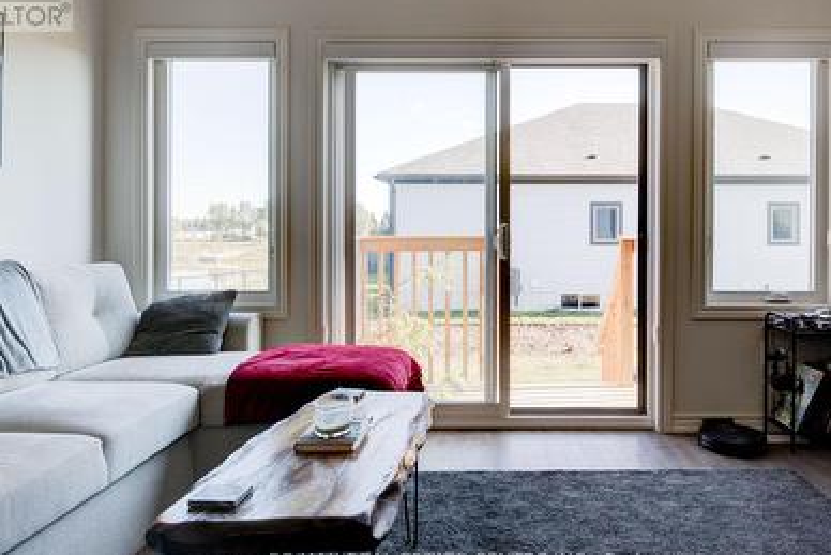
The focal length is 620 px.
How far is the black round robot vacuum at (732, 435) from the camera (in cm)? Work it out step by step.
Edge pixels: (698, 430), (767, 447)
Real span ≈ 35.2 cm
Span in pixels = sqrt((767 - 698)^2 + (447 - 430)^2) = 71 px
Depth = focal length * real span / span in pixels = 620 * 35.2 / 71 = 307.4 cm
